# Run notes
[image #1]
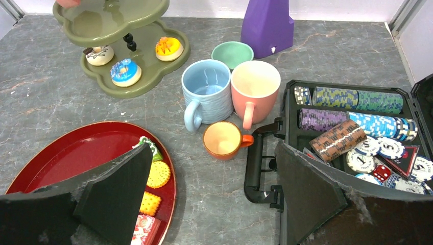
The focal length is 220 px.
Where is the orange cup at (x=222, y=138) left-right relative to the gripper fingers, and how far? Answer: Probably 1.3 cm right.
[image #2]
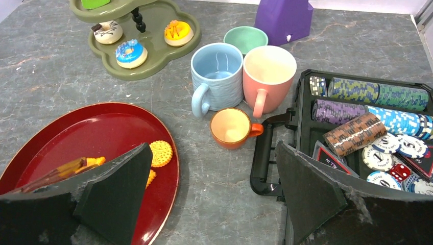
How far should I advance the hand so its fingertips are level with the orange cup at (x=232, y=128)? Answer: Roughly 13.3 cm ahead of the tips.
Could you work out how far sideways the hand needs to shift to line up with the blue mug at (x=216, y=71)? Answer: About 0.4 cm right, I think.
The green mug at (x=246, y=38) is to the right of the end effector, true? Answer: yes
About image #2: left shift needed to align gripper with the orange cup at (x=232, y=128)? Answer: no
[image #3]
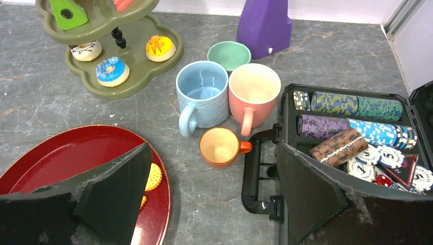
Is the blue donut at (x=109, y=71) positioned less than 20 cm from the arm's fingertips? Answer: no
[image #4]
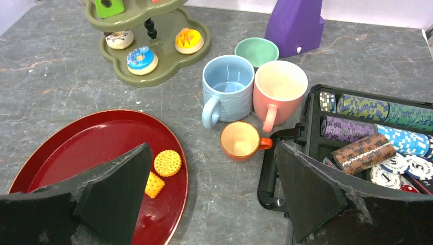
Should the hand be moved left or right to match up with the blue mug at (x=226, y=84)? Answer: Easy: right.
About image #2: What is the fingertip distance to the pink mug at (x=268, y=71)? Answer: Estimated at 26.0 cm.
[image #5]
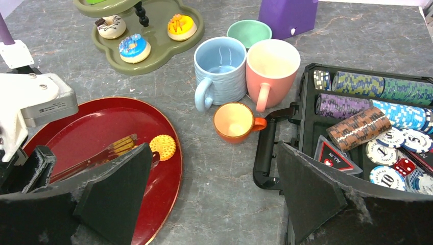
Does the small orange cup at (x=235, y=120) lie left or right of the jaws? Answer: Right, no doubt.
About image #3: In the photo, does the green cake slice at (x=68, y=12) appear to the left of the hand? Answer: yes
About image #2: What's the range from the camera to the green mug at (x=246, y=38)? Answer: Somewhere near 46.9 cm.
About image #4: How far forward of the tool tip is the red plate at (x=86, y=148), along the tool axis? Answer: 14.6 cm more.
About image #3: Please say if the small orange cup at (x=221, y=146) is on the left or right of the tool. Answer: Going by the photo, right.
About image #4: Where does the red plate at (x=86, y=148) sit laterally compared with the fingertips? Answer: Best guess: 24.5 cm left.
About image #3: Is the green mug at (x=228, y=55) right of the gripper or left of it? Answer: Right, I think.
